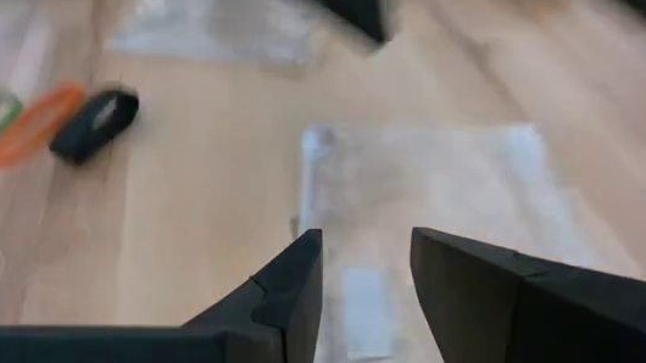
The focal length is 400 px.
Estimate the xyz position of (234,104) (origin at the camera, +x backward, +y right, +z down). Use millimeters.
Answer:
(-277, -62, -54)

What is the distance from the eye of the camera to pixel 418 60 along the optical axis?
0.313m

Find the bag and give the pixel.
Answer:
(425, 185)

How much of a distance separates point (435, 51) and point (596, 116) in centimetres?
12.8

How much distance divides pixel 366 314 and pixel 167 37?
0.885ft

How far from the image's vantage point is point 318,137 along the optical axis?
0.852 ft

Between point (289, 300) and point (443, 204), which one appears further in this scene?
point (443, 204)

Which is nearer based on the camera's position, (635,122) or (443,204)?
(443,204)

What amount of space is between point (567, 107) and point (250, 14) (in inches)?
10.56

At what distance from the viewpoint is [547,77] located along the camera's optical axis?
30.5cm

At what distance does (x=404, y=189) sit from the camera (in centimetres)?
23.6

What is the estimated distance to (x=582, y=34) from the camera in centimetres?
34.2

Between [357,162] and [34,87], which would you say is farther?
[34,87]

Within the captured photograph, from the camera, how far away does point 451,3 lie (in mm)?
370

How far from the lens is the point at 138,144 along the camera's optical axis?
0.253 m

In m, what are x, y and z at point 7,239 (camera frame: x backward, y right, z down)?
(-0.211, -0.168, 0.031)

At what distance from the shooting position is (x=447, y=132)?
0.872ft

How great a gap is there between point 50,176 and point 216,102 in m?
0.110
